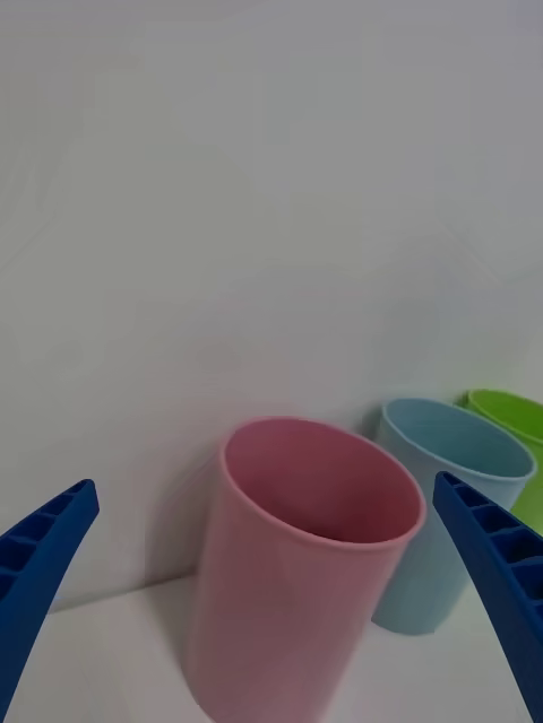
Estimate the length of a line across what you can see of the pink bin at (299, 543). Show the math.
Actual span ≈ 13.8 cm
Edge pixels: (202, 561), (382, 592)
Apparent span = √((382 − 202)² + (592 − 561)²) = 183 px
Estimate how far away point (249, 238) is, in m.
0.366
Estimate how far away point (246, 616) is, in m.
0.321
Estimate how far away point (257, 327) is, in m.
0.404
